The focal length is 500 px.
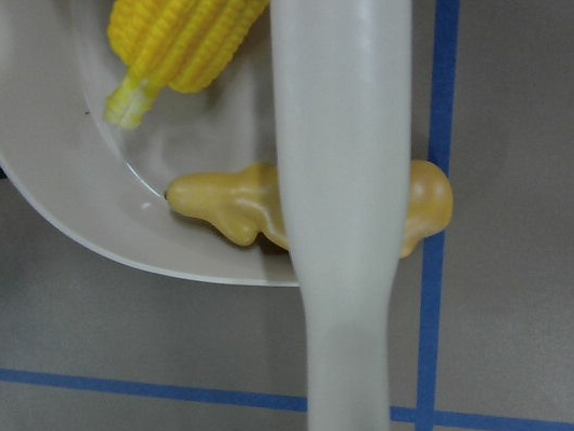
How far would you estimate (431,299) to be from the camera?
25.8 cm

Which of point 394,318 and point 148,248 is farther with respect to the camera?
point 394,318

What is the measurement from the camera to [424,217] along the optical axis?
0.709 feet

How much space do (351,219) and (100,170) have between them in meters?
0.172

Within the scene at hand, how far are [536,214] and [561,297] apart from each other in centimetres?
4.6

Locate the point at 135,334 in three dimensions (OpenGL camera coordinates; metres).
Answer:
(-0.094, -0.074, -0.310)

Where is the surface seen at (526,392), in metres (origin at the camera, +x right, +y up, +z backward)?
(0.128, -0.095, -0.261)

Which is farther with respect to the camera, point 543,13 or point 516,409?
point 516,409

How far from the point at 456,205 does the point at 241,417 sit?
185 mm

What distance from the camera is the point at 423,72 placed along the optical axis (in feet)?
0.743

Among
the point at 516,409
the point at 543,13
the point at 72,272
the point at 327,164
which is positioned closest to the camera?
the point at 327,164

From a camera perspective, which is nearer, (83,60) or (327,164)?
(327,164)

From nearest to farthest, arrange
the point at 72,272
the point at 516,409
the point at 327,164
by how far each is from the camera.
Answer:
the point at 327,164
the point at 516,409
the point at 72,272

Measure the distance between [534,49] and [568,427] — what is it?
0.198 meters

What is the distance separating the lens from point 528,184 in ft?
0.753

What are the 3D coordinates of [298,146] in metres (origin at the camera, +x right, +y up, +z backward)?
(0.003, 0.020, -0.143)

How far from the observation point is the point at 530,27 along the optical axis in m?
0.211

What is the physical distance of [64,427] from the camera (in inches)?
13.73

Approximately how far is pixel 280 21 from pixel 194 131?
12.6 cm

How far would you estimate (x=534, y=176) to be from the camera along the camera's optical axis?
0.747 ft

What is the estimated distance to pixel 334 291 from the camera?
141 millimetres

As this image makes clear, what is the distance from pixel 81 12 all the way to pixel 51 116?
0.183 ft

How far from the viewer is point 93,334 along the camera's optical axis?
1.041ft
